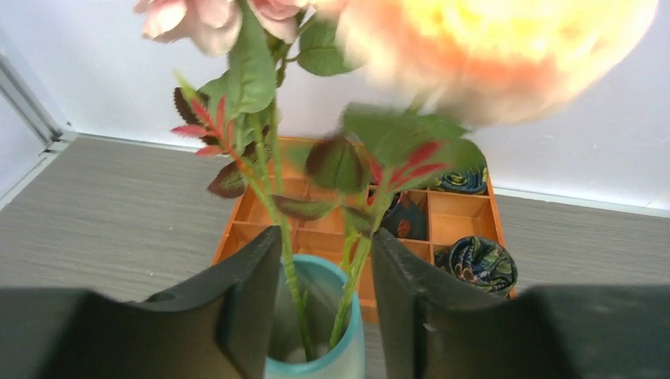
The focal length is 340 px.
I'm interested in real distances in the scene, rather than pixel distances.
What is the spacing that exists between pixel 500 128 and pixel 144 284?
0.516 meters

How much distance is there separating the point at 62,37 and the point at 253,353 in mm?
612

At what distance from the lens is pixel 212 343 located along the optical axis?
0.063 m

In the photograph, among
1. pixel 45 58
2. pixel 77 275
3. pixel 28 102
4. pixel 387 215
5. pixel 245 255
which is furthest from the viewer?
pixel 28 102

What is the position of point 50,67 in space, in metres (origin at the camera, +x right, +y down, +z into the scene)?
(-0.451, -0.203, 0.542)

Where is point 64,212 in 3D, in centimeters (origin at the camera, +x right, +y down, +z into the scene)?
(-39.9, 2.7, 50.5)

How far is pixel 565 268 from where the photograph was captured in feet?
1.447

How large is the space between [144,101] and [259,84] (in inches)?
20.15

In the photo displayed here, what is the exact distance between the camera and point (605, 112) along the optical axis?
0.427 metres

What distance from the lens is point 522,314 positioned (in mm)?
38

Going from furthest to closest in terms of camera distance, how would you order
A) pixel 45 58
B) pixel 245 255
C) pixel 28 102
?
1. pixel 28 102
2. pixel 45 58
3. pixel 245 255

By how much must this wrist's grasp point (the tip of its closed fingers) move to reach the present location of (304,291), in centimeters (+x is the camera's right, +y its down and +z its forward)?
(-1.4, 4.5, 7.1)

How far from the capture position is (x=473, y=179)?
47.7 centimetres

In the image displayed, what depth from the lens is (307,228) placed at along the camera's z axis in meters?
0.429

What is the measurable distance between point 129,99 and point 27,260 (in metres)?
0.278

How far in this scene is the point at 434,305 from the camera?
63 mm

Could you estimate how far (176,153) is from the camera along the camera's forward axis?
23.20 inches

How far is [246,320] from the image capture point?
3.44 inches

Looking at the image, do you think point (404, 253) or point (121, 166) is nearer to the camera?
point (404, 253)

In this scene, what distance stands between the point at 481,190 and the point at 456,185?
33 millimetres

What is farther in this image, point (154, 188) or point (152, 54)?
point (154, 188)

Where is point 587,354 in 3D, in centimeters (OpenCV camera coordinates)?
(2.3, 1.4, 3.0)

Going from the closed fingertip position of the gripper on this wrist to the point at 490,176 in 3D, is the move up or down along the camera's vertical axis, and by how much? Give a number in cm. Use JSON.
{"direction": "up", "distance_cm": 4.5}

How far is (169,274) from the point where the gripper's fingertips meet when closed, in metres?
0.365

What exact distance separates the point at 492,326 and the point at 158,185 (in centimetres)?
57.7

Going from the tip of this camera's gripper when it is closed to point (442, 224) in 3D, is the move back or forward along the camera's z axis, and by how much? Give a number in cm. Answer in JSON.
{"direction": "forward", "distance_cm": 31.7}

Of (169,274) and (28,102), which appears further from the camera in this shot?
(28,102)
